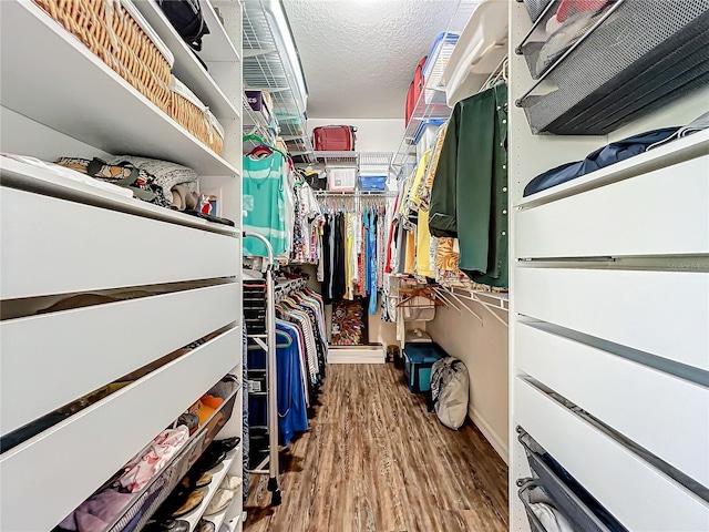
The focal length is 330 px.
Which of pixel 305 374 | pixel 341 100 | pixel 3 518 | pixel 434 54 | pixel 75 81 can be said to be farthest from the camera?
pixel 341 100

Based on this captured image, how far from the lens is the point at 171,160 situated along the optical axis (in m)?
1.15

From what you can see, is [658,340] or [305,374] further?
[305,374]

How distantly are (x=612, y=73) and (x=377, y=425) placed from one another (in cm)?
228

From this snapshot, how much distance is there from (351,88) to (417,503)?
315cm

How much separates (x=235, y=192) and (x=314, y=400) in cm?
198

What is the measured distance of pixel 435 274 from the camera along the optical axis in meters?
1.55

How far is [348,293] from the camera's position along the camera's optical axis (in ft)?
11.9

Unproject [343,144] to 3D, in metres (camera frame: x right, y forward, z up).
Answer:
(-0.11, 3.45, 1.25)

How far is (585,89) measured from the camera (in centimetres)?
84

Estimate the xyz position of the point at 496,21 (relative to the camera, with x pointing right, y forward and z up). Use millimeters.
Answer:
(511, 1198, 877)

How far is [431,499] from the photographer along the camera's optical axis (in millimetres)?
1612

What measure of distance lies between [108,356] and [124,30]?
0.66 m

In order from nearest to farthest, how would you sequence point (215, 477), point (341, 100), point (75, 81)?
point (75, 81) → point (215, 477) → point (341, 100)

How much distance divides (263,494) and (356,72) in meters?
3.02

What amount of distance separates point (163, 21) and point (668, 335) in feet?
4.16

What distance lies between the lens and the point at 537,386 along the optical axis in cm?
104

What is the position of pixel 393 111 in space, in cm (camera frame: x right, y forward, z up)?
(42, 359, 166)

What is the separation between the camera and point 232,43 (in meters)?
1.24

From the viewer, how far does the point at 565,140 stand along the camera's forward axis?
1115 mm

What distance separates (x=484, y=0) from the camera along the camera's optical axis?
1.14m

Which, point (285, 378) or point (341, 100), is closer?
point (285, 378)

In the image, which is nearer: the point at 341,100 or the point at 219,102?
the point at 219,102
